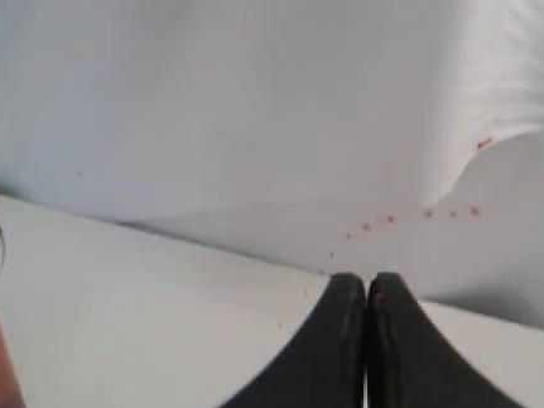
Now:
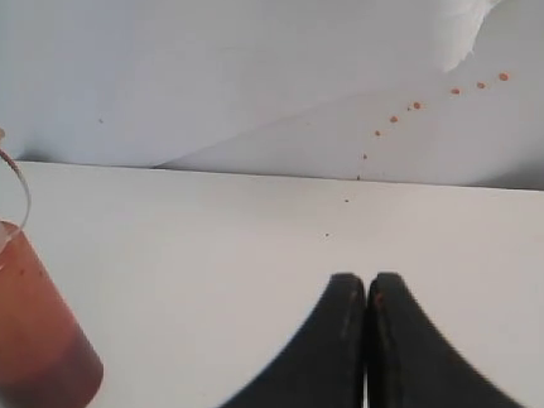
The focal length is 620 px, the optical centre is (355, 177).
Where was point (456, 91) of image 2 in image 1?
[429, 214]
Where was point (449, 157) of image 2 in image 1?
[412, 272]
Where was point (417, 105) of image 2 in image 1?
[390, 218]
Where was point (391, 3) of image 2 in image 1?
[386, 128]
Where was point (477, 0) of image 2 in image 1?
[464, 148]
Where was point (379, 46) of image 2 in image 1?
[366, 160]
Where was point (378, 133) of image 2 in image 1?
[348, 235]
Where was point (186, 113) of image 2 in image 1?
[168, 179]
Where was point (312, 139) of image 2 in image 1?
[285, 228]
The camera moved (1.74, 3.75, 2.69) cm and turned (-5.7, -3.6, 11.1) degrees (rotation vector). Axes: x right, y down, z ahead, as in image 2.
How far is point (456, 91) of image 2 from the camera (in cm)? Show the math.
Match in image 1: (429, 214)
Lens distortion: small
Without the rotation = (429, 214) rotated by (5.7, 3.6, -11.1) degrees = (468, 134)
Disparity in y = 134 - 91 = 43 px
Pixels from centre = 134 - 177 = -43 px
Depth = (focal length · move down - pixels from centre · move ahead) / disparity = (620 · 3.75 - (-43) · 2.69) / 43 = (2325 - (-115.67)) / 43 = 2440.67 / 43 = 56.8 cm
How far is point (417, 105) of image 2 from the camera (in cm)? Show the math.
Match in image 1: (390, 218)
Lens distortion: small
Without the rotation = (390, 218) rotated by (5.7, 3.6, -11.1) degrees = (430, 145)
Disparity in y = 145 - 105 = 40 px
Pixels from centre = 145 - 177 = -32 px
Depth = (focal length · move down - pixels from centre · move ahead) / disparity = (620 · 3.75 - (-32) · 2.69) / 40 = (2325 - (-86.08)) / 40 = 2411.08 / 40 = 60.3 cm
